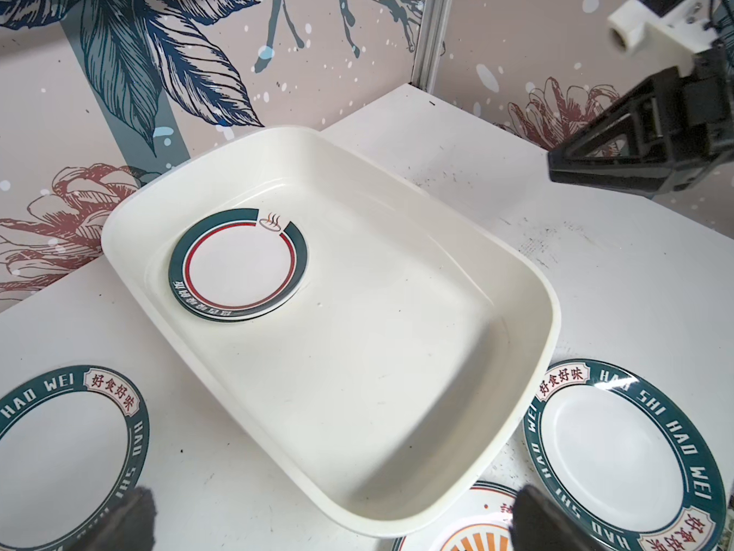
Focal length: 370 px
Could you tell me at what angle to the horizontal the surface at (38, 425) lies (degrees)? 5
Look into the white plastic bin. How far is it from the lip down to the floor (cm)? 8.5
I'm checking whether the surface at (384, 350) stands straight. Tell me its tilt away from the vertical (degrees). 89
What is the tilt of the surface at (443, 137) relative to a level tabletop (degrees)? 0
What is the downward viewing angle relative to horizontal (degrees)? 50
